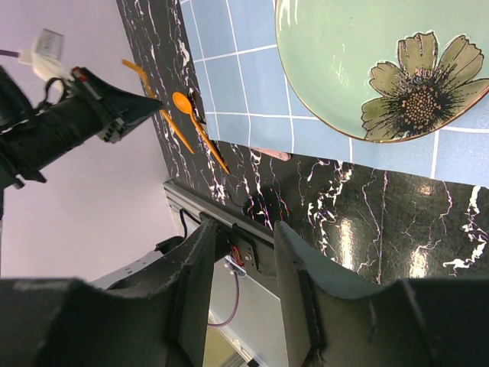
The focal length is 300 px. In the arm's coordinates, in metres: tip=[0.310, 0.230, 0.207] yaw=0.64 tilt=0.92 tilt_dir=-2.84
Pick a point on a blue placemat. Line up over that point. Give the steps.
Blue placemat: at (254, 108)
Where the gripper would land: (410, 134)
Offset right in the image ≈ -0.217 m
Offset up in the image ≈ -0.044 m (measured in the arm's xy plane; from this camera angle, the point appears above the landing spot)
Image right, in the arm's axes = (cos(yaw), sin(yaw)) = (cos(0.64), sin(0.64)) = (0.802, 0.597)
Image up, in the arm's axes = (-sin(yaw), cos(yaw)) = (-0.597, 0.802)
Move = offset right × image right + offset up × image up = -0.217 × (0.802, 0.597) + (-0.044) × (-0.597, 0.802) = (-0.148, -0.165) m
Goal = tip + move = (0.310, 0.230) + (-0.148, -0.165) = (0.162, 0.065) m
Length of the move = √((-0.148)² + (-0.165)²) = 0.222 m
Lined up to begin with (within 0.02 m)? 0.222 ≥ 0.02, so no
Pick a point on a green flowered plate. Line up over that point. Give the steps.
Green flowered plate: at (386, 70)
Where the gripper would land: (410, 134)
Offset right in the image ≈ -0.040 m
Offset up in the image ≈ 0.040 m
Image right, in the arm's axes = (cos(yaw), sin(yaw)) = (cos(0.64), sin(0.64)) = (0.802, 0.597)
Image up, in the arm's axes = (-sin(yaw), cos(yaw)) = (-0.597, 0.802)
Move = offset right × image right + offset up × image up = -0.040 × (0.802, 0.597) + 0.040 × (-0.597, 0.802) = (-0.056, 0.008) m
Goal = tip + move = (0.310, 0.230) + (-0.056, 0.008) = (0.254, 0.238) m
Length of the move = √((-0.056)² + 0.008²) = 0.057 m
Lined up to begin with (within 0.02 m)? 0.057 ≥ 0.02, so no
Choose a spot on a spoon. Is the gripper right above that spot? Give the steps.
Spoon: at (180, 99)
Where the gripper would land: (410, 134)
Offset right in the image ≈ -0.406 m
Offset up in the image ≈ -0.074 m (measured in the arm's xy plane; from this camera angle, the point appears above the landing spot)
Image right, in the arm's axes = (cos(yaw), sin(yaw)) = (cos(0.64), sin(0.64)) = (0.802, 0.597)
Image up, in the arm's axes = (-sin(yaw), cos(yaw)) = (-0.597, 0.802)
Move = offset right × image right + offset up × image up = -0.406 × (0.802, 0.597) + (-0.074) × (-0.597, 0.802) = (-0.281, -0.302) m
Goal = tip + move = (0.310, 0.230) + (-0.281, -0.302) = (0.029, -0.072) m
Length of the move = √((-0.281)² + (-0.302)²) = 0.413 m
Lined up (within 0.02 m)? 0.413 ≥ 0.02, so no
